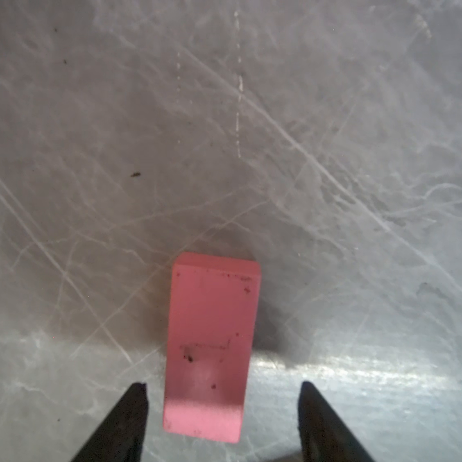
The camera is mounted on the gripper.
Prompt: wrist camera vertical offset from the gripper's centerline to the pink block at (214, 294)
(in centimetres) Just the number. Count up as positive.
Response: 3.4

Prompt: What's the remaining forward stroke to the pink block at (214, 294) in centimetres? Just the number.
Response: 1.1

